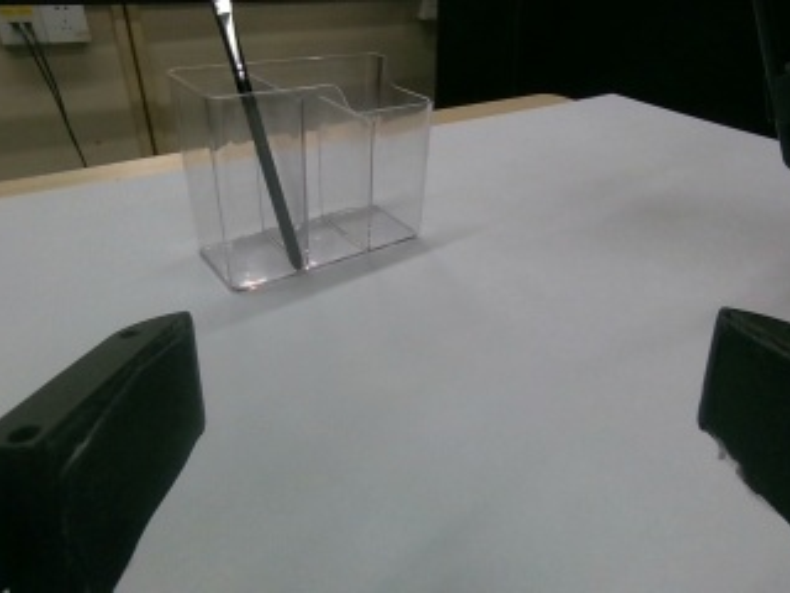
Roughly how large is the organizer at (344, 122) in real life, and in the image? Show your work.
True size: about 13.0 cm
Opposite edges: (188, 181), (425, 162)
Size in pixels = sqrt((425 - 188)^2 + (181 - 162)^2) = 238 px
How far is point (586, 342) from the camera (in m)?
0.265
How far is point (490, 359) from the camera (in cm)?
25.0
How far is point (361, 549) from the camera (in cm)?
17.0
